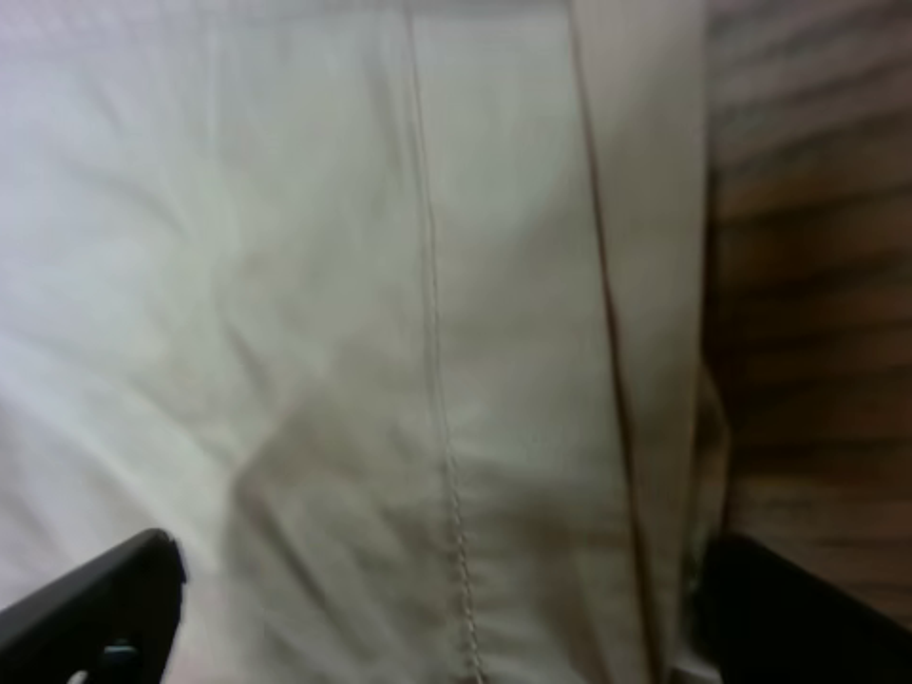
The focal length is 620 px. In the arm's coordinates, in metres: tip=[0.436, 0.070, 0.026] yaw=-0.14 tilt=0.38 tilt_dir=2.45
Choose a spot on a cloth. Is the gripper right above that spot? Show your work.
Cloth: pixel (232, 301)
Where the gripper would land: (488, 482)
Error right in the picture ≈ -0.064 m
Error up in the picture ≈ 0.031 m
Picture right, in the arm's axes = (cos(yaw), sin(yaw)) = (cos(-0.14), sin(-0.14)) = (0.990, -0.140)
Picture up, in the arm's axes = (-sin(yaw), cos(yaw)) = (0.140, 0.990)
Move = error right × picture right + error up × picture up = -0.064 × (0.990, -0.140) + 0.031 × (0.140, 0.990) = (-0.059, 0.040) m
New position = tip + move = (0.436, 0.070) + (-0.059, 0.040) = (0.377, 0.110) m
Length of the move = √((-0.059)² + 0.040²) = 0.071 m
Lined up (within 0.02 m)? 0.071 ≥ 0.02, so no
